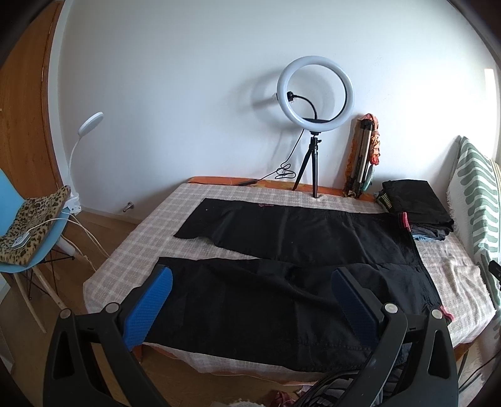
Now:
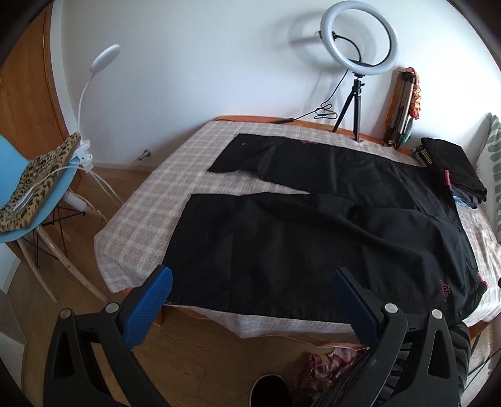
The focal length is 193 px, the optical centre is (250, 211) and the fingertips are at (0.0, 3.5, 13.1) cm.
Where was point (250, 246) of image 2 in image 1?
[199, 302]
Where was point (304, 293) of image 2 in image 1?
[237, 340]
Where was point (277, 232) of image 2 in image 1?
[221, 292]
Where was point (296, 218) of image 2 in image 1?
[238, 281]
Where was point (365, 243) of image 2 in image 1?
[299, 300]
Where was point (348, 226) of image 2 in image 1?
[283, 287]
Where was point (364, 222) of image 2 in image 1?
[301, 281]
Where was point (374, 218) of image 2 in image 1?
[311, 276]
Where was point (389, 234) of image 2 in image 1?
[324, 289]
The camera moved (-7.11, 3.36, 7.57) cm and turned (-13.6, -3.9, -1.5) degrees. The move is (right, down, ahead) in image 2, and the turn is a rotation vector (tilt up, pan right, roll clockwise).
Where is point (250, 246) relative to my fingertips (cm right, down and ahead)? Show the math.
In image 1: (199, 302)
Lens distortion: too large to triangulate
Depth ≈ 26.5 cm
Right of the camera = (x - centre x) × depth / focal length = (250 - 250) × 26.5 / 193 = 0.0 cm
Down from the camera = (y - centre y) × depth / focal length = (246 - 211) × 26.5 / 193 = 4.8 cm
Offset = (right, down, depth) - fingertips = (0.0, 4.8, 26.5) - (0.0, 3.5, 13.1) = (0.0, 1.3, 13.4) cm
Would the fingertips close on that exact spot? no
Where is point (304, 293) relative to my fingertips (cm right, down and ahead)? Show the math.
In image 1: (237, 340)
Lens distortion: too large to triangulate
Depth ≈ 21.3 cm
Right of the camera ≈ 6.6 cm
Down from the camera ≈ 9.9 cm
Offset = (right, down, depth) - fingertips = (6.6, 9.9, 21.3) - (0.0, 3.5, 13.1) = (6.6, 6.4, 8.2) cm
Would the fingertips close on that exact spot? no
